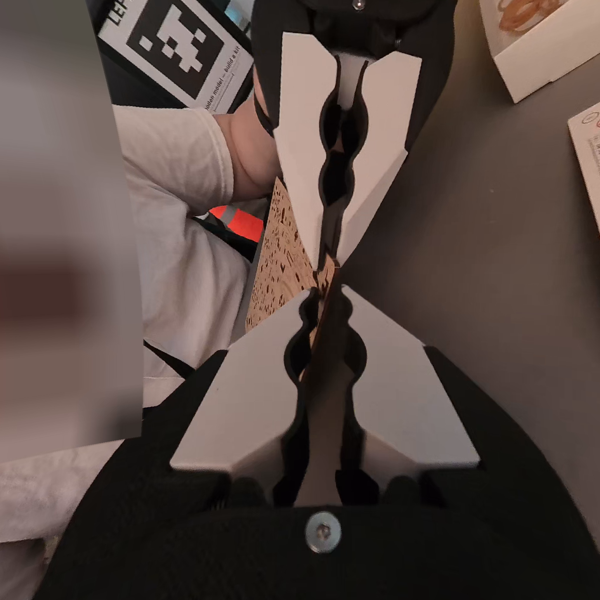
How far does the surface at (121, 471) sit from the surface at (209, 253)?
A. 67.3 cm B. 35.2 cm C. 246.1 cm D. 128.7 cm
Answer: B.
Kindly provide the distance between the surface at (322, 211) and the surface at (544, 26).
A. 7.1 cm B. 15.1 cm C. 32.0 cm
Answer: B.
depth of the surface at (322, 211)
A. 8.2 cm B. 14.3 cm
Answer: B.
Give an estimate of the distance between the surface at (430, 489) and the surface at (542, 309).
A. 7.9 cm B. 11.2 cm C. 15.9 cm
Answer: B.
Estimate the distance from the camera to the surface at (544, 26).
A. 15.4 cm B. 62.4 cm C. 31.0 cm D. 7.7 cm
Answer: A.
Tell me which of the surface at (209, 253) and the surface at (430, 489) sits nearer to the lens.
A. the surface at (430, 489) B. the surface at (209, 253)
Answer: A.
